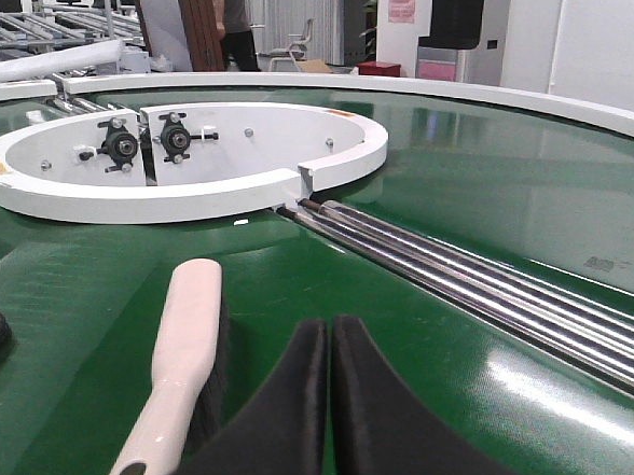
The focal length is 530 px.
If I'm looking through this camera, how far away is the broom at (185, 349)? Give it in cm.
31.8 cm
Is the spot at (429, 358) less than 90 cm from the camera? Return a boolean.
true
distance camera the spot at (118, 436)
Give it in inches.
13.2 in
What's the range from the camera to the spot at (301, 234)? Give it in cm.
61.3 cm
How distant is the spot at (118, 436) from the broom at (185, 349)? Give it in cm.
7.4 cm
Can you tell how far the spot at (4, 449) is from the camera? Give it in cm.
32.6 cm
